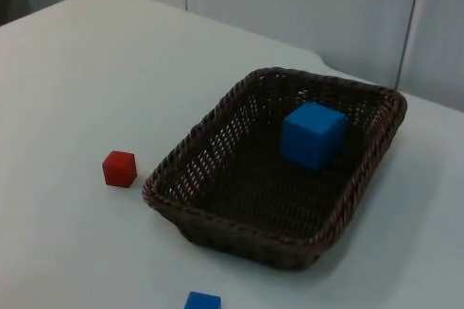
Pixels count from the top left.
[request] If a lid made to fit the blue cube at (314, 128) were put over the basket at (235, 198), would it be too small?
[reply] Yes
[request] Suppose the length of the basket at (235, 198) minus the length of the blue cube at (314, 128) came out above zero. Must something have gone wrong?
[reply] No
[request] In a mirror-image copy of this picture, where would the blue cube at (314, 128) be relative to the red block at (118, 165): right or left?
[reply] Left
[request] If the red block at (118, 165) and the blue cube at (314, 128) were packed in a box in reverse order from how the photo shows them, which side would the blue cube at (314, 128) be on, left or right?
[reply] Left
